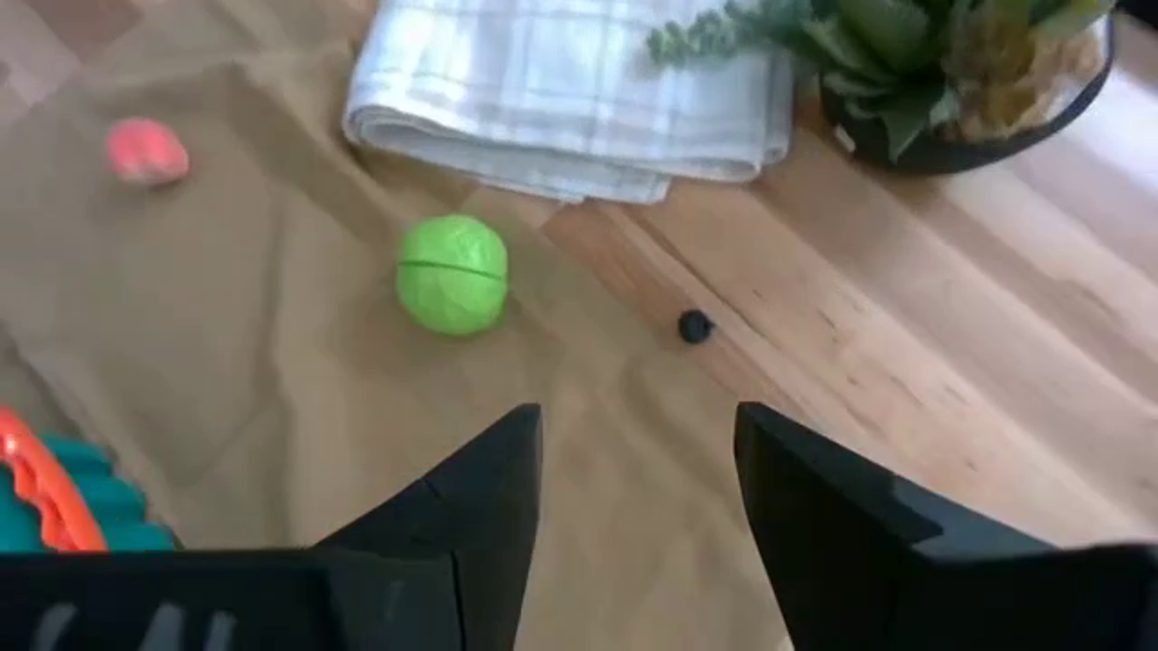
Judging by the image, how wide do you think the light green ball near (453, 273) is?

Best guess: 5 cm.

